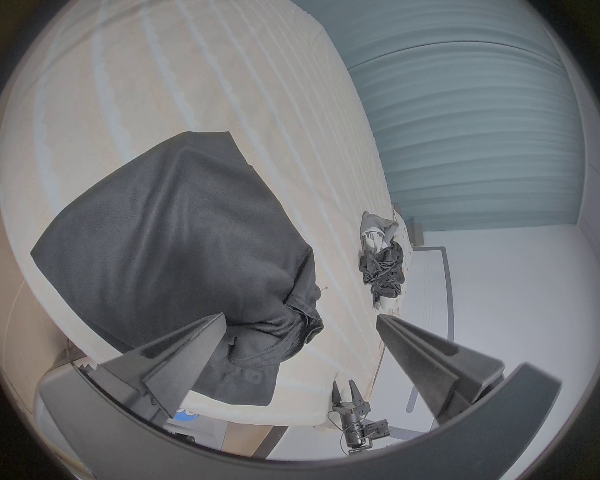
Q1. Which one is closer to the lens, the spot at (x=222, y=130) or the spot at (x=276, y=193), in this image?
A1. The spot at (x=222, y=130)

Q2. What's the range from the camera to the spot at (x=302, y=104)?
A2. 303 millimeters

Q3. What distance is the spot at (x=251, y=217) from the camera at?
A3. 184 millimeters

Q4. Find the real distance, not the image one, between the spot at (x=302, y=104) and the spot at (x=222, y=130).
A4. 243 millimeters

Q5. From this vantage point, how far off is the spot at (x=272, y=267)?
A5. 203 millimeters

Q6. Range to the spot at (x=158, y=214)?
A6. 110 millimeters

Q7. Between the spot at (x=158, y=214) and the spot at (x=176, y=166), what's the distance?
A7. 50 millimeters

